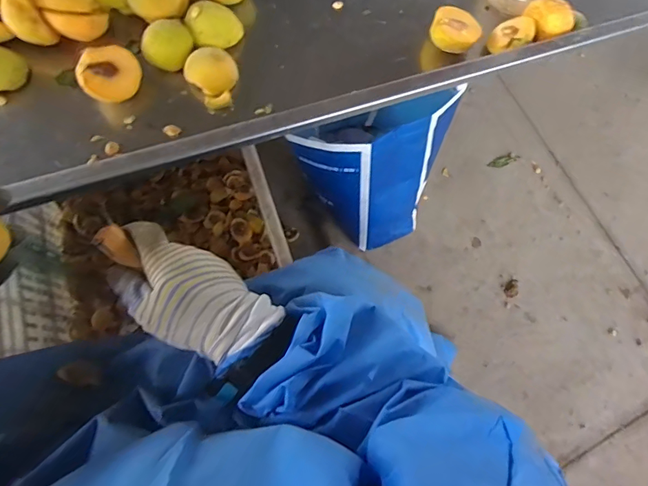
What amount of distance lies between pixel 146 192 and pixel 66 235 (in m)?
0.139

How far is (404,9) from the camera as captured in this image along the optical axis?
565 millimetres

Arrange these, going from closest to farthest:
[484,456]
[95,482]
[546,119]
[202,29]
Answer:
[484,456] → [95,482] → [202,29] → [546,119]

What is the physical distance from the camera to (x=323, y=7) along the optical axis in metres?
0.565

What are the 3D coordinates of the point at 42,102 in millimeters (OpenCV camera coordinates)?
(-323, -168, 527)

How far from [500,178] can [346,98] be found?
0.562 metres

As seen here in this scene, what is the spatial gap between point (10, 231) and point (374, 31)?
0.462m

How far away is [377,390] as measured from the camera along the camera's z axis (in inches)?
14.18

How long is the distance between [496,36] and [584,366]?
2.074 ft

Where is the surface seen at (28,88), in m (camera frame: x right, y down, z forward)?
(-0.341, -0.185, 0.530)

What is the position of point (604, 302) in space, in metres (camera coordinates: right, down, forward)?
(0.569, 0.118, 0.822)

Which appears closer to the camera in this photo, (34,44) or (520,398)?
(34,44)

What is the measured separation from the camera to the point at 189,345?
1.261 feet

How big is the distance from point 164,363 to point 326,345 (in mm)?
257

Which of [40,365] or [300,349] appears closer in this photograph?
[300,349]

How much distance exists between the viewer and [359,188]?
0.668 m

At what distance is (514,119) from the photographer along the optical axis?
93.4 centimetres

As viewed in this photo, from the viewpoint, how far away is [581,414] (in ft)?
2.524

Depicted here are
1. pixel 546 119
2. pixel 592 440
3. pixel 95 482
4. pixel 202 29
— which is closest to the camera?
pixel 95 482

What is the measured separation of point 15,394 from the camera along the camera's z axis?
0.493 metres

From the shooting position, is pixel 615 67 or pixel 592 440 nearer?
pixel 592 440

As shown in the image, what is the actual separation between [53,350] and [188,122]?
31.4 cm

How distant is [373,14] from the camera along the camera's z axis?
1.850 feet
